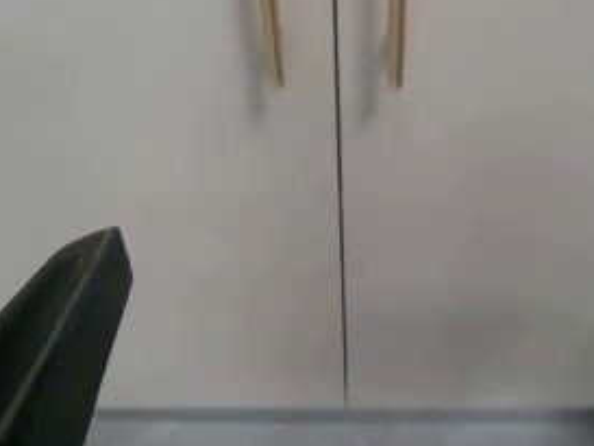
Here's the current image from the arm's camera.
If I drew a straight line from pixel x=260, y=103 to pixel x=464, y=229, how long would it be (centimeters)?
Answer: 20.4 centimeters.
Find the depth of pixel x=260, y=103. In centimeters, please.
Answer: 51.0 centimeters.
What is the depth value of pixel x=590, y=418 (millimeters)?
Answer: 867 millimeters.
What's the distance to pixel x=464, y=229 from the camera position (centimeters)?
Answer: 58.9 centimeters.
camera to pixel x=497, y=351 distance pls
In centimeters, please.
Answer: 70.9 centimeters.
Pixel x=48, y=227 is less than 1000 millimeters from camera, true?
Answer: Yes.
